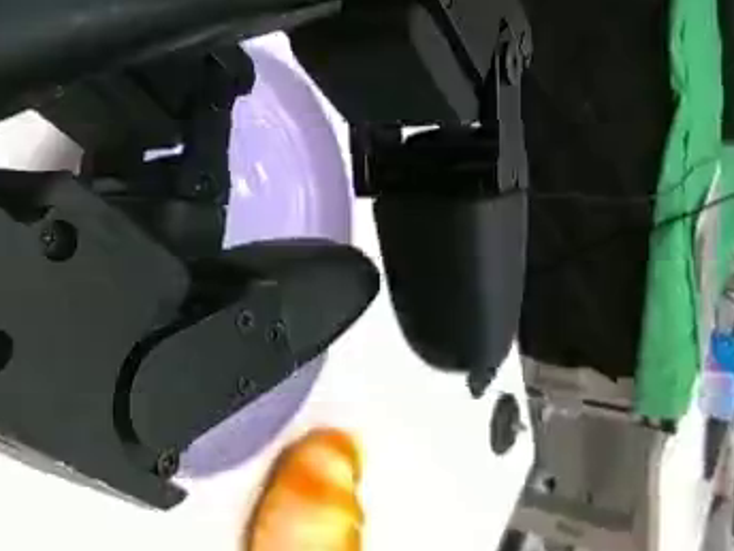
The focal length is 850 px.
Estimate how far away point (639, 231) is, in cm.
101.0
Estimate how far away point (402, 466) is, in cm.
58.9
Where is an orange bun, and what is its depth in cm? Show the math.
Position in the image: (306, 528)
Endpoints: (246, 525), (363, 525)
Size in the image = 363 - 246 = 117 px
Actual size ≈ 6.1 cm
Depth = focal length × actual size / size in the image = 850 × 6.1 / 117 = 44.3 cm
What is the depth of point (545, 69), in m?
0.98
